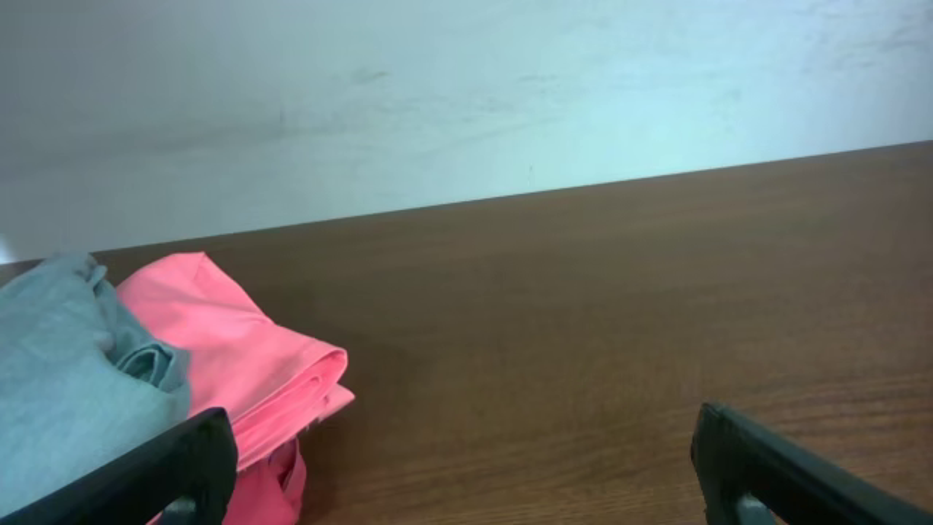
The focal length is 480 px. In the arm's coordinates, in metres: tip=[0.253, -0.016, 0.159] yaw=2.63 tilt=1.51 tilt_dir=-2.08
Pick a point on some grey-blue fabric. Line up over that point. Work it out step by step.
Grey-blue fabric: pixel (95, 394)
Going straight down, the gripper lands: below the picture
Error right in the picture ≈ -0.144 m
Error up in the picture ≈ 0.062 m
Picture right, in the arm's axes = (cos(yaw), sin(yaw)) = (cos(2.63), sin(2.63)) = (-0.872, 0.490)
Picture up, in the arm's axes = (-sin(yaw), cos(yaw)) = (-0.490, -0.872)
Move = error right * picture right + error up * picture up = -0.144 * (-0.872, 0.490) + 0.062 * (-0.490, -0.872) = (0.095, -0.125) m
New position = tip + move = (0.253, -0.016) + (0.095, -0.125) = (0.348, -0.141) m
Distance to move = sqrt(0.095^2 + (-0.125)^2) = 0.157 m
Lined up before the move (within 0.02 m)? 0.157 >= 0.02, so no
